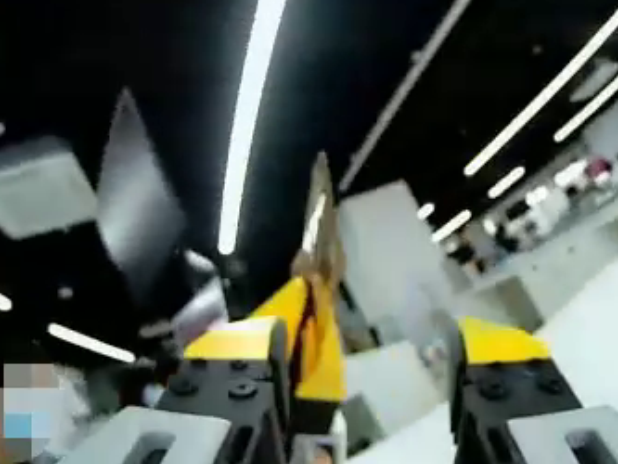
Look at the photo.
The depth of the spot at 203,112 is 2.95 metres.
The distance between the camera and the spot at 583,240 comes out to 2.26 metres.
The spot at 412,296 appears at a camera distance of 4.10 metres.
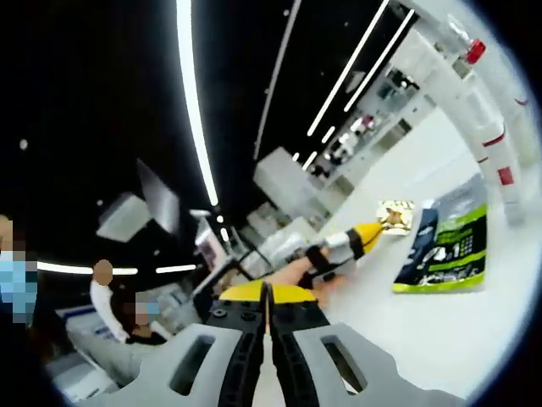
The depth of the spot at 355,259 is 0.24 metres.
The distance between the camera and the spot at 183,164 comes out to 3.02 metres.
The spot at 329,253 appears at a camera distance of 0.24 metres.
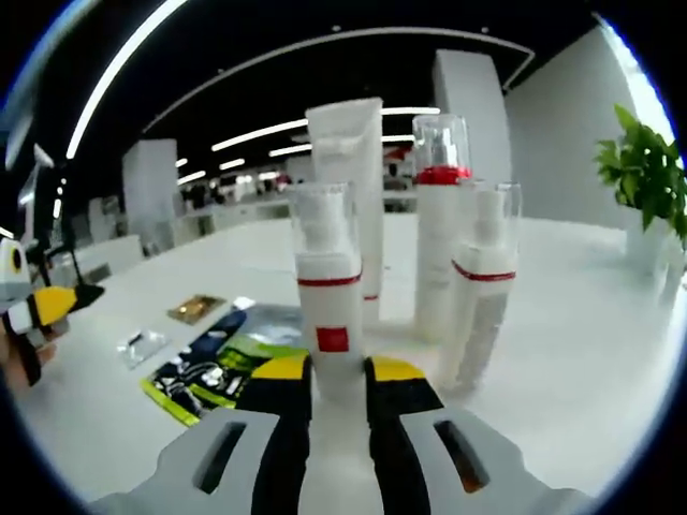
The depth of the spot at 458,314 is 0.10 metres.
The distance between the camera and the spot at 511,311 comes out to 0.20 metres.
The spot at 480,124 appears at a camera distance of 1.87 metres.
